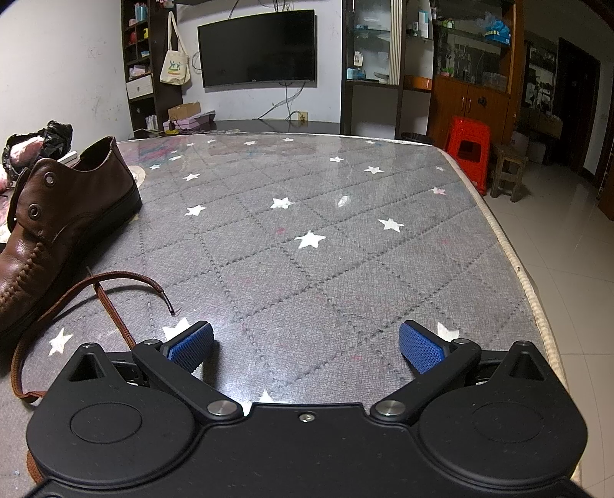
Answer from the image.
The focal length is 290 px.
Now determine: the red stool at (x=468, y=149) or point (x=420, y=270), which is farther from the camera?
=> the red stool at (x=468, y=149)
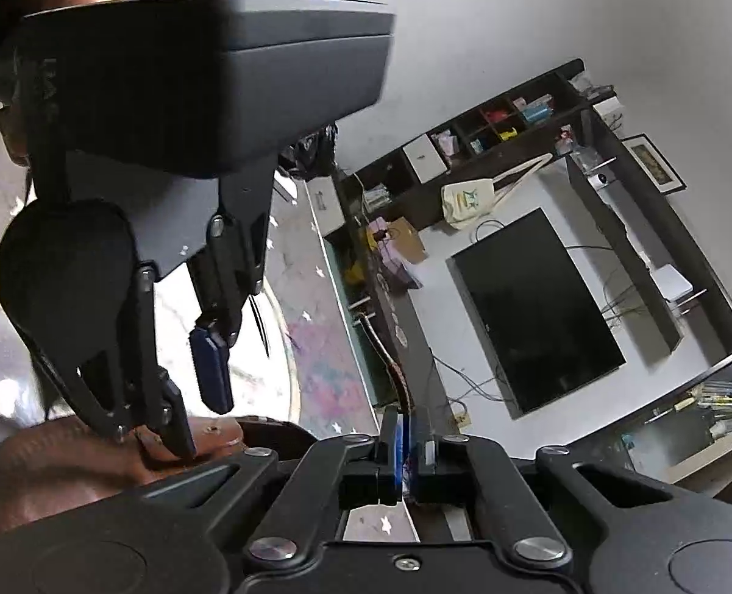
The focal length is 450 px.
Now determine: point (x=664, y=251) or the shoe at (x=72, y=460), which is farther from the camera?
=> point (x=664, y=251)
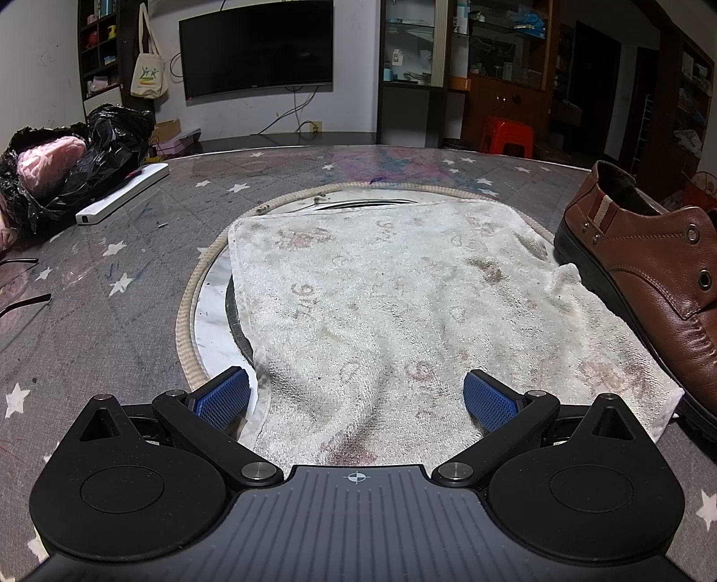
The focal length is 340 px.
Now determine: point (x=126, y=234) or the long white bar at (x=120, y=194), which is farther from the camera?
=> the long white bar at (x=120, y=194)
